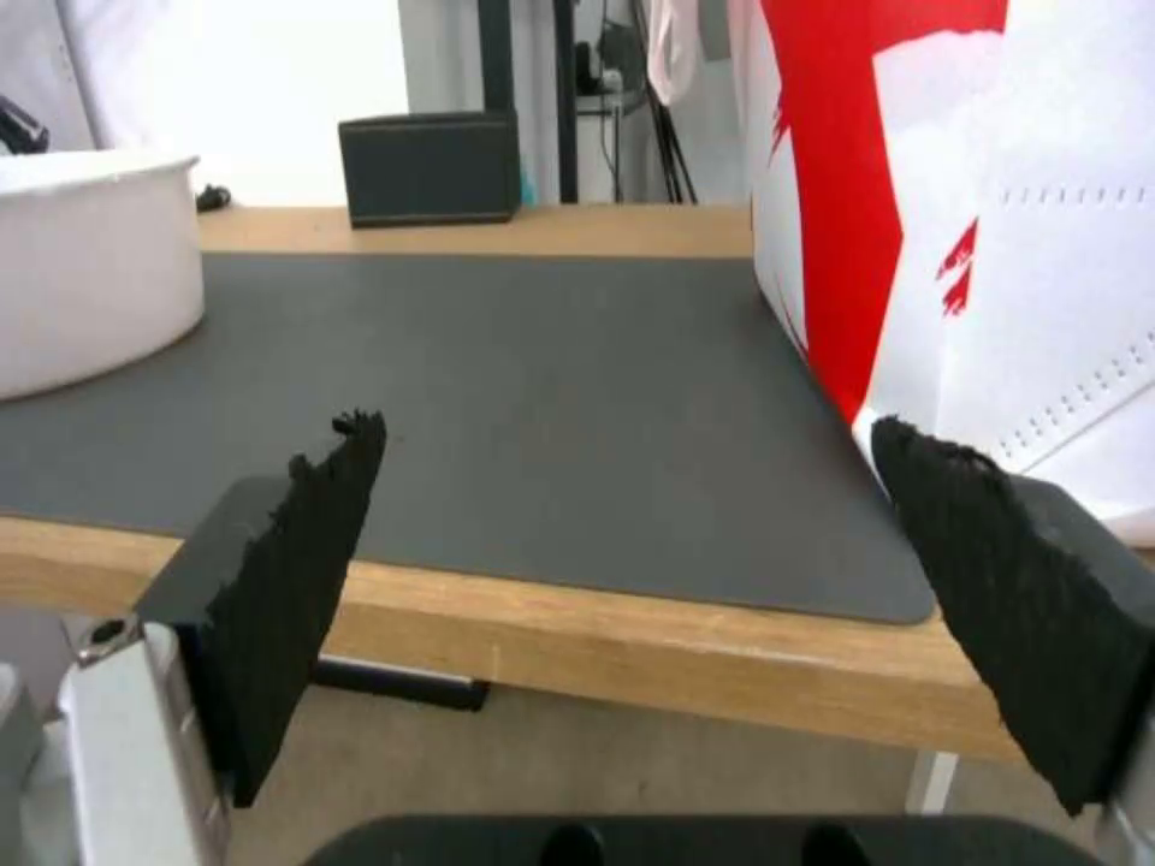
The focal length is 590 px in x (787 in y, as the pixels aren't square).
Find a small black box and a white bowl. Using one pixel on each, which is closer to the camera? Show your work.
Small black box: pixel (419, 170), depth ≈ 70.3 cm
White bowl: pixel (102, 284), depth ≈ 35.7 cm
Comparison: 35.7 < 70.3
Closer to the camera: white bowl
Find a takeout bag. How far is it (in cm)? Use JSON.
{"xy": [952, 152], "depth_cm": 18.4}
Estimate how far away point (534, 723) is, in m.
1.220
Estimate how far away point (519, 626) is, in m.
0.195
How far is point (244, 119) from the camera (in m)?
0.883
